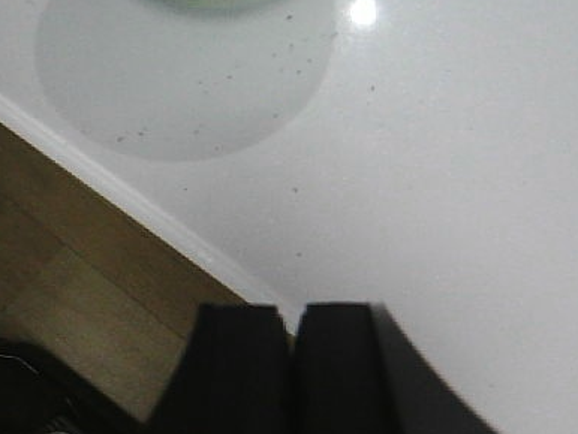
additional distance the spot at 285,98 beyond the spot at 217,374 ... 24 cm
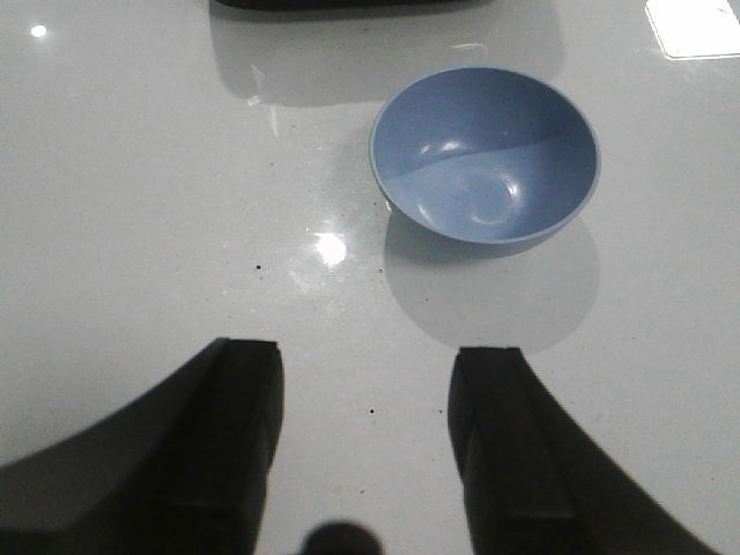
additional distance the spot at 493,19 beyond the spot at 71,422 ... 16 cm
